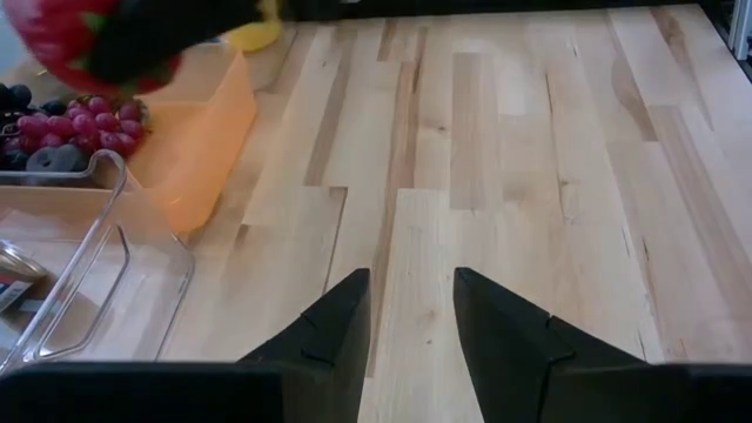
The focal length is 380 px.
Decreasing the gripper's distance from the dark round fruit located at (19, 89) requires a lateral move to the left.
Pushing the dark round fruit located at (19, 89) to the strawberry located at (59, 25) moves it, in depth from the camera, closer
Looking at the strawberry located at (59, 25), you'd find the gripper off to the right in this shot.
